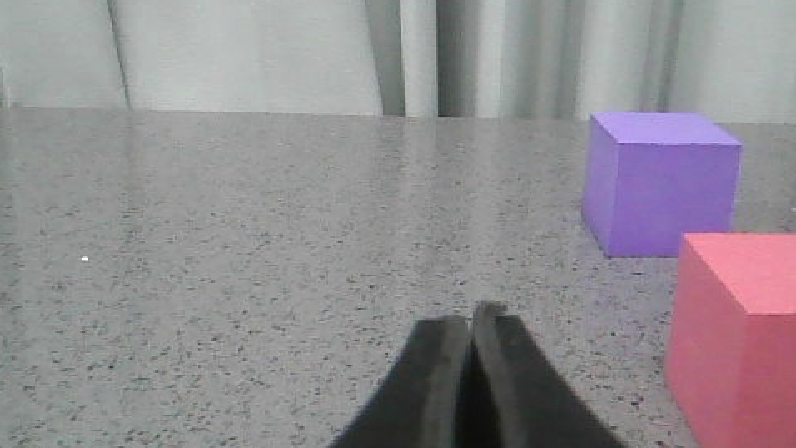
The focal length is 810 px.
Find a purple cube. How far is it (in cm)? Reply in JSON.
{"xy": [661, 169], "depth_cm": 39.4}
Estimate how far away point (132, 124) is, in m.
0.609
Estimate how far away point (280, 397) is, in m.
0.286
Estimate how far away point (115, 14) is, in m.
0.630
